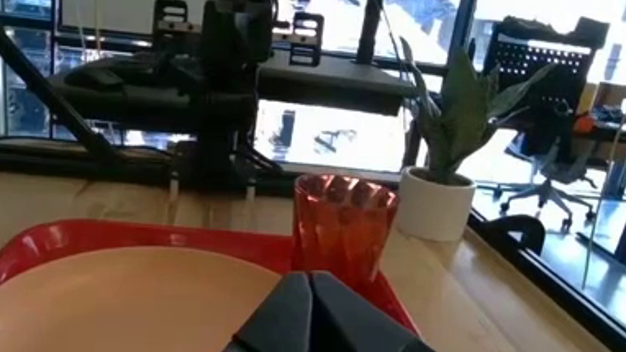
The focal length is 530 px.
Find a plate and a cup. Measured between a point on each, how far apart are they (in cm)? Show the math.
Plate: pixel (100, 329), depth ≈ 40.4 cm
Cup: pixel (344, 207), depth ≈ 44.3 cm
Difference across the image ≈ 21.3 cm
Depth difference = 44.3 - 40.4 = 3.9 cm
Distance = √(difference across the image² + depth difference²) = √(21.3² + 3.9²) = 21.7 cm
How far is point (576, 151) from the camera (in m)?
2.978
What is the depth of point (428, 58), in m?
3.585
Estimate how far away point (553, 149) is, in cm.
290.7
